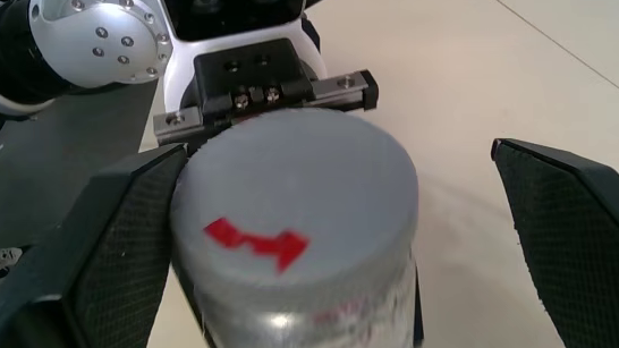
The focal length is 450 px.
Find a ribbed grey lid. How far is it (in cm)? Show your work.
Pixel: (320, 178)
Opposite edges: (173, 223), (416, 190)
Size in the image = √((416 − 173)² + (223 − 190)²) = 245 px
Real size ≈ 4.6 cm
Distance = focal length × real size ÷ size in the image = 450 × 4.6 ÷ 245 = 8.4 cm
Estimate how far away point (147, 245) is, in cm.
7.4
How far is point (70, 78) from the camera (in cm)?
23.5
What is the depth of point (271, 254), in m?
0.074
